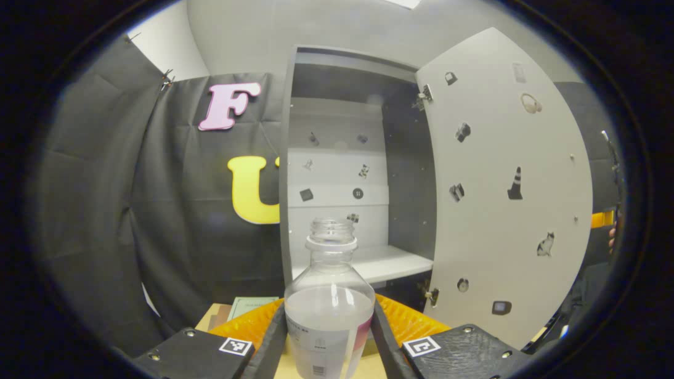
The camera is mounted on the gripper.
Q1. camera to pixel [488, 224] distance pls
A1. 0.292 m

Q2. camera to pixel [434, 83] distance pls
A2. 0.405 m

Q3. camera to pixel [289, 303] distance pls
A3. 0.098 m

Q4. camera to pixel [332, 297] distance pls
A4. 0.096 m

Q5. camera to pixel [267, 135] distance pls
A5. 0.843 m

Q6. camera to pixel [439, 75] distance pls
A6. 0.377 m

